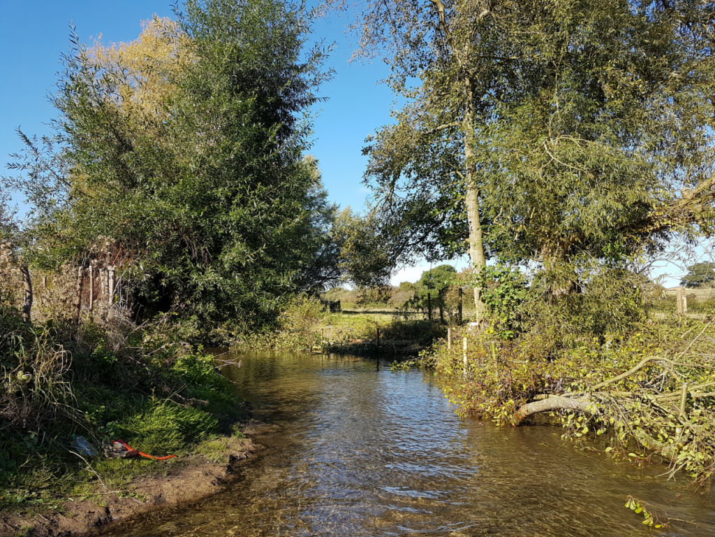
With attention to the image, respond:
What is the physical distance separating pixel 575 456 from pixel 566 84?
31.1ft

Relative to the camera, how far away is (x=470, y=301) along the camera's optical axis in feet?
72.0

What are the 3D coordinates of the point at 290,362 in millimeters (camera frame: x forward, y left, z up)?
(19391, 2782, -3878)

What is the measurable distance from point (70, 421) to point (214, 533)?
2.52 metres

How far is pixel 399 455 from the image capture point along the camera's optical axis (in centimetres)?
787

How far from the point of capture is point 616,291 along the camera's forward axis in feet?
35.9

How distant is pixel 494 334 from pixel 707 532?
5.62 meters

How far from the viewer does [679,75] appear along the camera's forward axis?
12.9 meters

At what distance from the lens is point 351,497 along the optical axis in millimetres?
6133

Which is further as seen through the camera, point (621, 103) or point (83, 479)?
point (621, 103)

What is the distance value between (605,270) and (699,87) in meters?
6.07

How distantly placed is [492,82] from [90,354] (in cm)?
1378

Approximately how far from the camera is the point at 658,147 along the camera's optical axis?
1273 centimetres

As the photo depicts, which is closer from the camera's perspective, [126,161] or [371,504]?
[371,504]

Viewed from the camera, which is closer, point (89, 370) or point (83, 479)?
point (83, 479)

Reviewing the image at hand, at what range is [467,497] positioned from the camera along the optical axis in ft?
20.3

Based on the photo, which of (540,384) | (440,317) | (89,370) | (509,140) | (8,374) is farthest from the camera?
(440,317)

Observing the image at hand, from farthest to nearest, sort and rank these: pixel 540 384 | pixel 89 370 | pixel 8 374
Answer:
pixel 540 384 > pixel 89 370 > pixel 8 374

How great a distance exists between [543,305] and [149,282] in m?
9.84

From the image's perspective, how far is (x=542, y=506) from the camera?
5.95 m

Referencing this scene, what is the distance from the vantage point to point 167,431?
704cm

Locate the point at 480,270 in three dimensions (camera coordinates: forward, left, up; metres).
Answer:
(13.77, -3.59, -0.05)

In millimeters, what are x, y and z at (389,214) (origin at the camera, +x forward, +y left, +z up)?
(17438, -1206, 2009)
